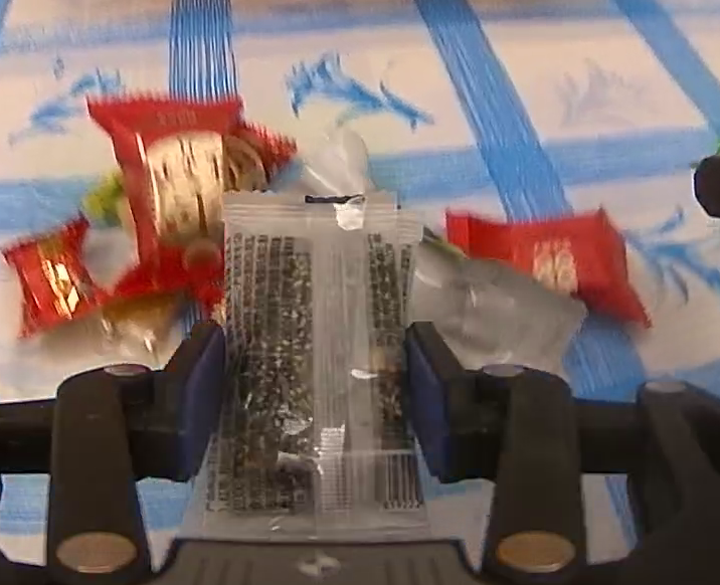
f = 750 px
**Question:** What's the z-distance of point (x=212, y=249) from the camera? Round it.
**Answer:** 22 centimetres

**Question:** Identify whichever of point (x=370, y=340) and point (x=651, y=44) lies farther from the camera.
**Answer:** point (x=651, y=44)

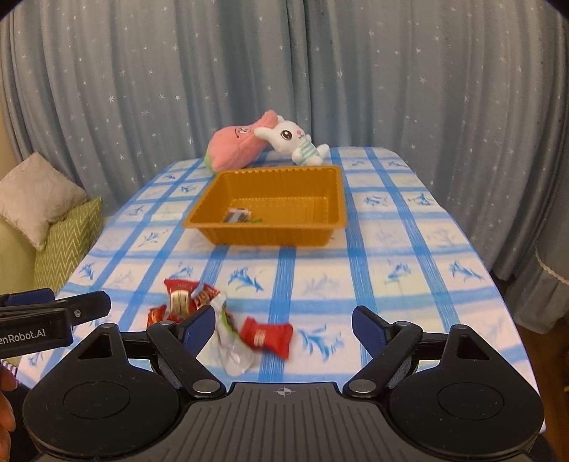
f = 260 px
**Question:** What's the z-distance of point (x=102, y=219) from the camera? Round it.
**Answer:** 96 centimetres

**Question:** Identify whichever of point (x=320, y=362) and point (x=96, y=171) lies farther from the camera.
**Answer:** point (x=96, y=171)

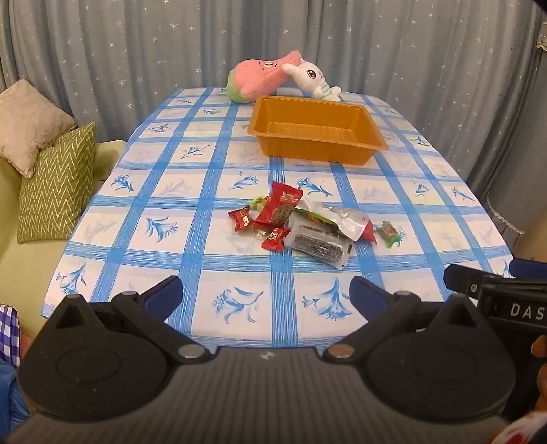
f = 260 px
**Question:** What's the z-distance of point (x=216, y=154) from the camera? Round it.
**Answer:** 50 centimetres

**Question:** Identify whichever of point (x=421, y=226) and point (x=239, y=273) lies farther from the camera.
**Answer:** point (x=421, y=226)

